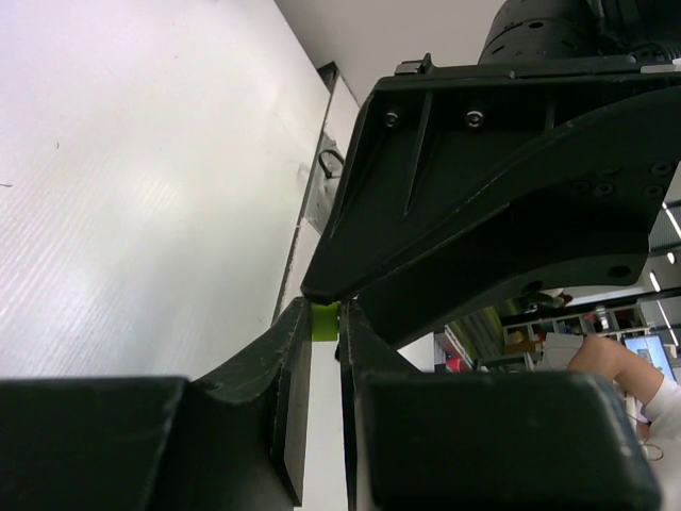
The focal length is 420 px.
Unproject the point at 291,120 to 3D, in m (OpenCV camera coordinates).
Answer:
(-0.080, -0.201, 0.620)

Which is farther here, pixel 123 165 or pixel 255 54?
pixel 255 54

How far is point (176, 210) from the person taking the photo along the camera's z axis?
1.254 ft

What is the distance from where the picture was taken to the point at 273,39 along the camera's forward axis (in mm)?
637

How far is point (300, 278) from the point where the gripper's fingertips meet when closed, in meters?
0.388

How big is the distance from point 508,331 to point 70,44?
17.828 feet

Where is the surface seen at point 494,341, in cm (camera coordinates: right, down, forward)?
(178.8, 101.7, 496.3)

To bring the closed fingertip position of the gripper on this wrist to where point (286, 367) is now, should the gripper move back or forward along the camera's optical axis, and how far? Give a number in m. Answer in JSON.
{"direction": "back", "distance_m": 0.063}

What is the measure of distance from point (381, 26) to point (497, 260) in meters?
0.729

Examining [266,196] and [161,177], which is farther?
[266,196]

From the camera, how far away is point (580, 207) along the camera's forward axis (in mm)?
159

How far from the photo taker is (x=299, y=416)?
0.108m

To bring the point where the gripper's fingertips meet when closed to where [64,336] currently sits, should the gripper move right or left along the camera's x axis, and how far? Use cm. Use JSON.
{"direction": "left", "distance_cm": 17.8}

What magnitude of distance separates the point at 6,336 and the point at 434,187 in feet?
0.863

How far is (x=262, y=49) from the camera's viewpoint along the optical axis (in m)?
0.599

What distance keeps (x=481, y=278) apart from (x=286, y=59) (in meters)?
0.613

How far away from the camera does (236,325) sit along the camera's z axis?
1.363ft

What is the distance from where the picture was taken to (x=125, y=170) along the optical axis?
344mm

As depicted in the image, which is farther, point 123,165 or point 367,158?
point 123,165

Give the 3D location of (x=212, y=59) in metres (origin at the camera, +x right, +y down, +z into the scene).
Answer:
(-0.156, -0.232, 0.487)

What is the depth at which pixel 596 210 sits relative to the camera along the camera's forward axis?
0.158m

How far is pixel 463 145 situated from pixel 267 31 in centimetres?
59.2

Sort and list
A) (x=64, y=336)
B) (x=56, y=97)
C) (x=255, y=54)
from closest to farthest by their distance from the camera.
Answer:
1. (x=64, y=336)
2. (x=56, y=97)
3. (x=255, y=54)

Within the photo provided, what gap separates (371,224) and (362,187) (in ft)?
0.054

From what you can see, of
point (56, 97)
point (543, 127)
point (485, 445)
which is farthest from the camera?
point (56, 97)

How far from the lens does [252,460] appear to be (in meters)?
0.058

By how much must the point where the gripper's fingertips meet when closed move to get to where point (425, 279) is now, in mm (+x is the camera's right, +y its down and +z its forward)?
(39, -9, 17)
